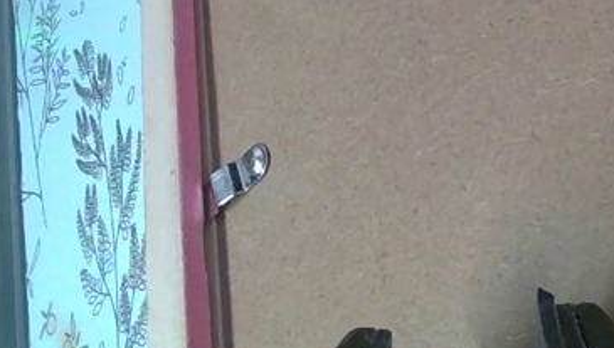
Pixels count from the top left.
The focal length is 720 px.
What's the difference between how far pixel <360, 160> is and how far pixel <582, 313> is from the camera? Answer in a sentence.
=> The offset in depth of pixel <360, 160> relative to pixel <582, 313> is 6.1 cm.
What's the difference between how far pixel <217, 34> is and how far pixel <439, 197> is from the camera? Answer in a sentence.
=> The offset in depth of pixel <217, 34> relative to pixel <439, 197> is 5.8 cm.
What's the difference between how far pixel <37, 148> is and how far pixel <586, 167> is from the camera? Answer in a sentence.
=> The offset in depth of pixel <37, 148> relative to pixel <586, 167> is 15.2 cm.
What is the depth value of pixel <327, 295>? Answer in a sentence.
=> From the viewpoint of this photo, pixel <327, 295> is 14.9 cm away.
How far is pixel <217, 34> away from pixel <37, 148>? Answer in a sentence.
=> A straight line from pixel <217, 34> to pixel <37, 148> would be 9.9 cm long.
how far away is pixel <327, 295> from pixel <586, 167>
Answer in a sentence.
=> The estimated distance from pixel <327, 295> to pixel <586, 167> is 6.3 cm.
